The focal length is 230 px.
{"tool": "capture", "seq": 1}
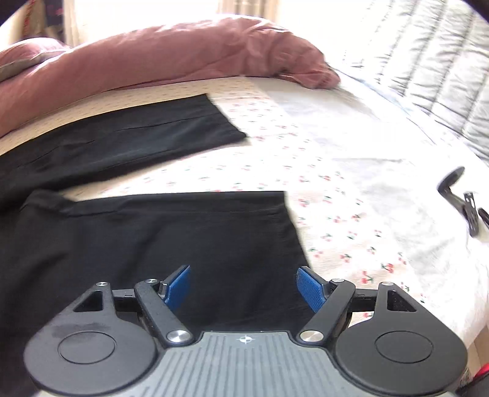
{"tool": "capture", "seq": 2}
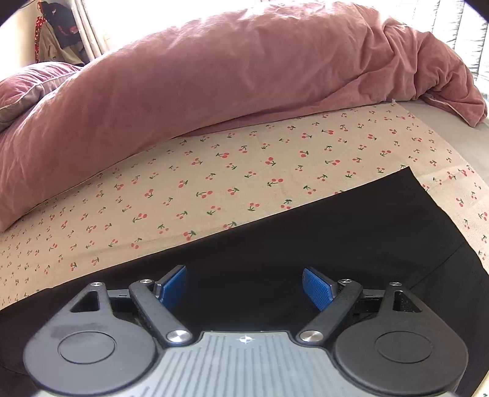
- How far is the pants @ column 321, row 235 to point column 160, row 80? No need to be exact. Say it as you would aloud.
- Twenty-nine centimetres
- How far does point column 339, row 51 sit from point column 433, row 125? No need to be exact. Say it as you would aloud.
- Twenty-two centimetres
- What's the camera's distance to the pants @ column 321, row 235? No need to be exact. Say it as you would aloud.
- Nineteen centimetres
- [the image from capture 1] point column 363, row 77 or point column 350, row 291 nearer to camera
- Point column 350, row 291
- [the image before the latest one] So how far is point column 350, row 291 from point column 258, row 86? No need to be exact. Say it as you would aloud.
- Sixty-two centimetres
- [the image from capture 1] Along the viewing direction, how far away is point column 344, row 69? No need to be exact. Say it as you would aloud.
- Eighty-five centimetres
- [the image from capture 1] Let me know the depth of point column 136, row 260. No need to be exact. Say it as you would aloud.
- Eighteen centimetres
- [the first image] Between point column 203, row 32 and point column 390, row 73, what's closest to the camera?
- Point column 203, row 32
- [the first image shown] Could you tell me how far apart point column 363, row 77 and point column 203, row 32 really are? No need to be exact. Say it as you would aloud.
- Sixty-eight centimetres
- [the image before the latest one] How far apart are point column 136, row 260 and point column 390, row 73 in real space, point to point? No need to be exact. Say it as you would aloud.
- One hundred centimetres
